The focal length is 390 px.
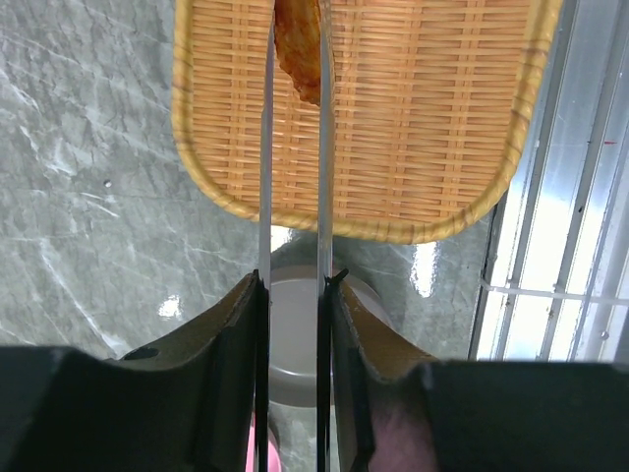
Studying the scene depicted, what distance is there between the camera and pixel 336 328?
93 millimetres

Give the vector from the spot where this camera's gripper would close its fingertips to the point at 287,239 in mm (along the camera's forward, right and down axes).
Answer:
(109, -11, -17)

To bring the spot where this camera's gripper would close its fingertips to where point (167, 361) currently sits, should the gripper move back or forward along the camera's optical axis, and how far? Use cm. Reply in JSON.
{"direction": "back", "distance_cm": 8.4}

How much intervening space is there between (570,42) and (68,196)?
33.0 centimetres

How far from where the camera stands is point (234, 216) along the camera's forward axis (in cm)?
25.8

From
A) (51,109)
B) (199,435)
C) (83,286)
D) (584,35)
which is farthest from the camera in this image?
(83,286)

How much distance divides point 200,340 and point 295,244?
17.7cm

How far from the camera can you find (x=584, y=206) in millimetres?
233

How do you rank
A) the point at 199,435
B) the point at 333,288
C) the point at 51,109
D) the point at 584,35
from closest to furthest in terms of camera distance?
the point at 199,435
the point at 333,288
the point at 584,35
the point at 51,109

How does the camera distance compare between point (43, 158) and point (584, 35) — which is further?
point (43, 158)

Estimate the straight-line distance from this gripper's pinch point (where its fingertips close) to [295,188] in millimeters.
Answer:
96

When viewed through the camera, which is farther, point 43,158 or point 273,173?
point 43,158

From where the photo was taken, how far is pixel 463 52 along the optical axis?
208 millimetres

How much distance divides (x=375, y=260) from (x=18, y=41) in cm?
27.0

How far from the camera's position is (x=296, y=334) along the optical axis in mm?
275

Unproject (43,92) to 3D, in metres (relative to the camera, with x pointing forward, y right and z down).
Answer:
(0.251, -0.178, -0.096)

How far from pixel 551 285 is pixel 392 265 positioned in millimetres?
103

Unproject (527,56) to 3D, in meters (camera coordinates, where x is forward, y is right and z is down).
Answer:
(0.199, 0.112, -0.095)

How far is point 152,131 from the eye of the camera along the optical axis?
0.819ft

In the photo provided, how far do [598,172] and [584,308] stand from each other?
0.087 m

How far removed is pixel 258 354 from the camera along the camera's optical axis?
117mm

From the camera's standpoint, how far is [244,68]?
0.222 metres

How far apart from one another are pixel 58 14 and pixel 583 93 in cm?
32.0

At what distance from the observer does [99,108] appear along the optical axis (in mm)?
250

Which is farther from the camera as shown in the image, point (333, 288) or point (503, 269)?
point (503, 269)

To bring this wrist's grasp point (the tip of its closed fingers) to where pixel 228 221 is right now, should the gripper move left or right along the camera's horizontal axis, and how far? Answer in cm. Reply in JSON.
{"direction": "left", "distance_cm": 5.1}

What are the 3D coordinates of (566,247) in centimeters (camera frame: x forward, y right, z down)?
(24.0, 16.0, 0.6)
